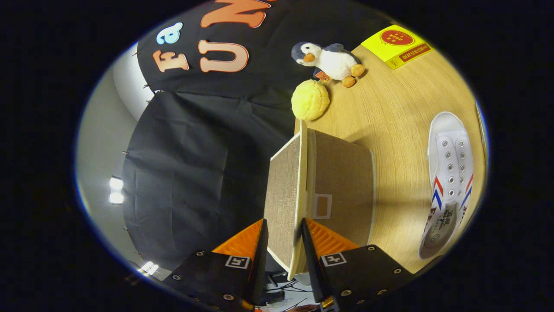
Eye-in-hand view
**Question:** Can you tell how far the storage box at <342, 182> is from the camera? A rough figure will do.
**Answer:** Around 20 centimetres.

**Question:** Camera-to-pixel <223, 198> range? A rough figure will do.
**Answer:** 93 centimetres or so.

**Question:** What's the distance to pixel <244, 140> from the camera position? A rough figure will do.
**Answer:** 106 centimetres or so.

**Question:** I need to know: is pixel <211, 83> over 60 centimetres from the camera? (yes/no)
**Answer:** Yes.

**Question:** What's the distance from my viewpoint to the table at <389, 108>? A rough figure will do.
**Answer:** The table at <389, 108> sits about 22 centimetres away.

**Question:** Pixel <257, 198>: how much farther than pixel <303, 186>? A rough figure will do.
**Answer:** Roughly 85 centimetres.

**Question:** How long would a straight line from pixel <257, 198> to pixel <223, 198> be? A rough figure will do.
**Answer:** The distance is about 25 centimetres.

